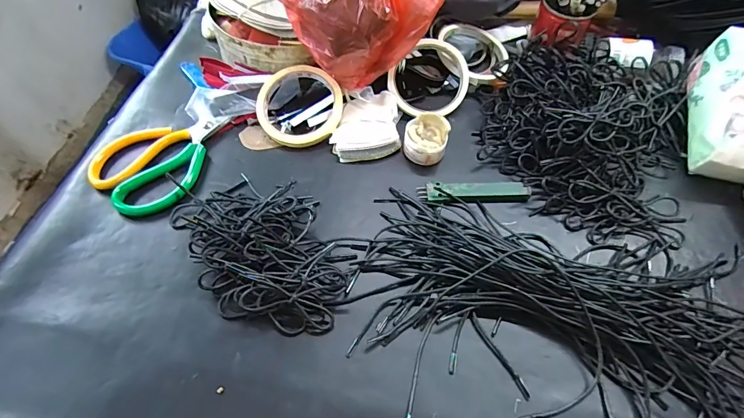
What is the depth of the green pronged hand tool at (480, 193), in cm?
38.9
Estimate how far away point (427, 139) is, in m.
0.391
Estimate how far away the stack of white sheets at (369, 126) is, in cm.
43.2
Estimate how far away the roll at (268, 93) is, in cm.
43.2
